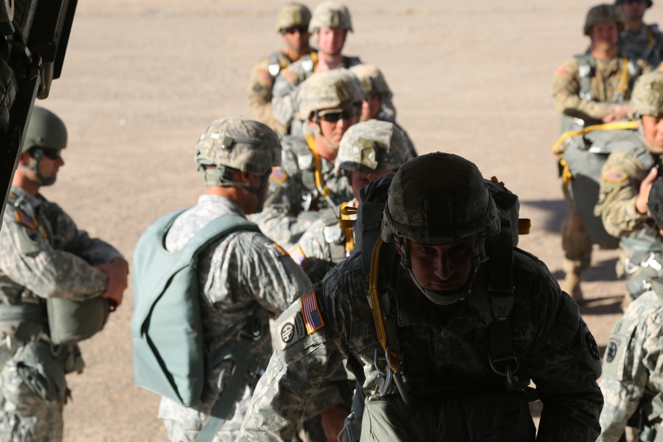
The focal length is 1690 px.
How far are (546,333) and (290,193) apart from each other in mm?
6021

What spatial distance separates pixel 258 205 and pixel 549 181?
52.8 ft

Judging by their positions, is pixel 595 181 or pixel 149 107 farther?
pixel 149 107

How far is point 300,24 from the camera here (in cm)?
1947

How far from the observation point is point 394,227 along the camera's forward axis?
5.36 meters

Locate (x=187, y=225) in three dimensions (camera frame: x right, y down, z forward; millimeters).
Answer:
(-684, 22, 8062)

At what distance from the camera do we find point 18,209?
9.07 m

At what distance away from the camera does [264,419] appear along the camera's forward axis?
5828 millimetres

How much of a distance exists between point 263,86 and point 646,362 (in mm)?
12192

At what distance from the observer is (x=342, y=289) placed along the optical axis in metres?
5.67

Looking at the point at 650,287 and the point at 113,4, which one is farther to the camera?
the point at 113,4

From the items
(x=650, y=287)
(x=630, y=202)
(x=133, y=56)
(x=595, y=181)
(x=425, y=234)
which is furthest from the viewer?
(x=133, y=56)

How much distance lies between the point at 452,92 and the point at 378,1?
30.5 meters

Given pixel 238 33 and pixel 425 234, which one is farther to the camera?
pixel 238 33

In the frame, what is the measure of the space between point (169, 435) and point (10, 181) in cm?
406

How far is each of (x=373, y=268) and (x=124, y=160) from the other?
22.7 metres

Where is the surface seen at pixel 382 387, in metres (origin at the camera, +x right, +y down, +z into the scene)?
(0.17, 0.55, 5.55)

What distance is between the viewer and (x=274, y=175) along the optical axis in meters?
11.0

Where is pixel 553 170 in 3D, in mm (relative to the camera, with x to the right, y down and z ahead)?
(3312, -750, 25203)

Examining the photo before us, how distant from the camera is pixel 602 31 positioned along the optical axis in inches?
700

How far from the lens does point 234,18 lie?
58375 millimetres

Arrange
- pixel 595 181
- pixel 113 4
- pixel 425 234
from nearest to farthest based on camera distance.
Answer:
pixel 425 234
pixel 595 181
pixel 113 4

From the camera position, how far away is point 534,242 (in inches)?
779
